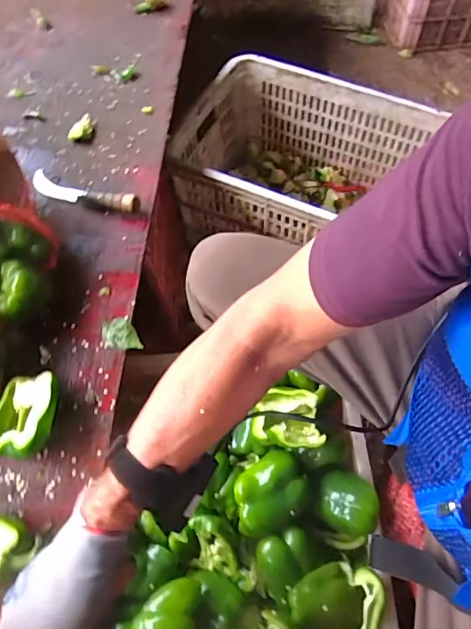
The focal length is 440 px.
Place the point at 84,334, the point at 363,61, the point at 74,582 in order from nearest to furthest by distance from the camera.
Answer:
the point at 74,582 < the point at 84,334 < the point at 363,61

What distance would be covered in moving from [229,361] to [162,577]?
0.292m

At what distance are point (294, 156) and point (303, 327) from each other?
855 millimetres

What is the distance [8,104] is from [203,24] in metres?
0.775

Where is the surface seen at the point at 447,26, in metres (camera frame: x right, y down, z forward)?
(0.634, -0.855, 1.282)

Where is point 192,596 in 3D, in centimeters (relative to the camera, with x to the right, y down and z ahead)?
(-4.4, 29.2, 45.7)

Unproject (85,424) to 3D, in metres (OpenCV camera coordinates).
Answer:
(-0.171, 0.128, 0.522)

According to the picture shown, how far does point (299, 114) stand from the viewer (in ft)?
3.210

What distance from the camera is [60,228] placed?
2.205 ft

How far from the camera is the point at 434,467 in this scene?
313mm

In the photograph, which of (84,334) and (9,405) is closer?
(9,405)

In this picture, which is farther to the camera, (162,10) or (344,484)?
(162,10)

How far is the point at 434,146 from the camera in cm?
23.4

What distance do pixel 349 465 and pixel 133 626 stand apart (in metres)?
0.291

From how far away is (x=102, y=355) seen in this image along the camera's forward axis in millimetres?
567

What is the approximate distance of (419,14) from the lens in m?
1.244

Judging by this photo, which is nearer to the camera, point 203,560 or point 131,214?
point 203,560

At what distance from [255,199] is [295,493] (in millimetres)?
496

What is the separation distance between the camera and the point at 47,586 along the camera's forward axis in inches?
13.20

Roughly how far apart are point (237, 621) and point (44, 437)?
285 mm

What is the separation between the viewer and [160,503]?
362mm

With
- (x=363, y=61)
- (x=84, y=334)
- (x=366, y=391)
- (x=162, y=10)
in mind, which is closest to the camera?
(x=366, y=391)

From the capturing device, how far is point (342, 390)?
1.578ft
